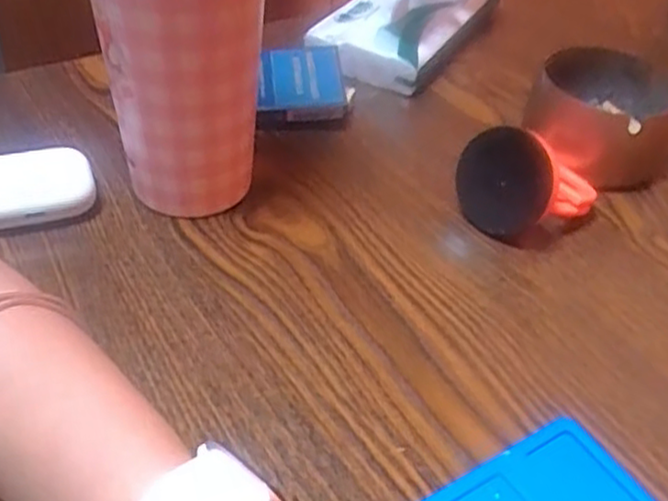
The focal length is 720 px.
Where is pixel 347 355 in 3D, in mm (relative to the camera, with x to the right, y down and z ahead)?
(6, 46, 316)

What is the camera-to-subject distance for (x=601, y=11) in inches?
24.04

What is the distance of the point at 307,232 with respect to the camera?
37.3 cm

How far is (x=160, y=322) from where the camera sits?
12.71 inches

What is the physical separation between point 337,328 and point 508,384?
0.259 feet

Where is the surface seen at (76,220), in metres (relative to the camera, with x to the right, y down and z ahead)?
(-0.128, -0.015, 0.363)

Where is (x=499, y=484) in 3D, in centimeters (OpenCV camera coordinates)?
(6.2, 8.8, 27.1)

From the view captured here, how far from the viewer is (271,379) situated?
0.302 metres

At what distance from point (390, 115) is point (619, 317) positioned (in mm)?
200

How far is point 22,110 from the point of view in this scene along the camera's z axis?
454 mm

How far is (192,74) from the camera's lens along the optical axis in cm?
31.1

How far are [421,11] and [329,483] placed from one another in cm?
34.5

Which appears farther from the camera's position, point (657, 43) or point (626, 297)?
point (657, 43)

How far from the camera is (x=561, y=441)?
285mm

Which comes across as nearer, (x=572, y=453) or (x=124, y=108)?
(x=572, y=453)

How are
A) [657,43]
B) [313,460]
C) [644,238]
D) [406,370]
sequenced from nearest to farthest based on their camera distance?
[313,460] < [406,370] < [644,238] < [657,43]

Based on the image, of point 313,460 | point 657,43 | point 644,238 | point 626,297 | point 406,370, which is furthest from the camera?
point 657,43

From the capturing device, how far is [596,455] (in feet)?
0.929

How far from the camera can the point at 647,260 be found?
1.229ft

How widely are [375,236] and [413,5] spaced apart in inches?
7.62

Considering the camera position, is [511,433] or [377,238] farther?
[377,238]

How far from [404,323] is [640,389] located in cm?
10.6

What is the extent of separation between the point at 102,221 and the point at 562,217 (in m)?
0.235
